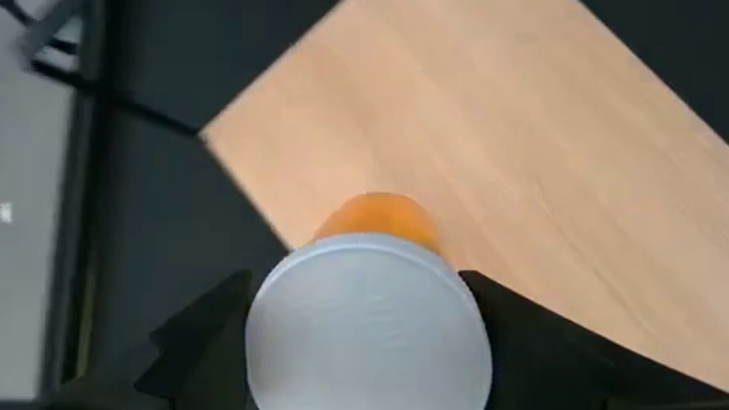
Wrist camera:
Give me the depth of pixel 659,19. Tell me briefly. The distance from the camera to pixel 659,19 is 293 mm.
So which is further, pixel 376,42 or pixel 180,230? Answer in a sentence. Depth comparison of pixel 376,42 and pixel 180,230: the farther is pixel 180,230.
How far is pixel 453,236 from me, looking through this camera? Tell me briefly. In camera coordinates, pixel 453,236 has a depth of 261 mm.
Checking: how far is pixel 402,320 from my camera right now? Tell me briefly. The image puts pixel 402,320 at a depth of 87 mm.
Give me the depth of pixel 627,284. Tell me briefly. Pixel 627,284 appears at a camera distance of 248 mm.
How far is pixel 627,284 away from pixel 402,320? Tell me briefly. Going straight from pixel 627,284 to pixel 402,320 covers 199 mm.
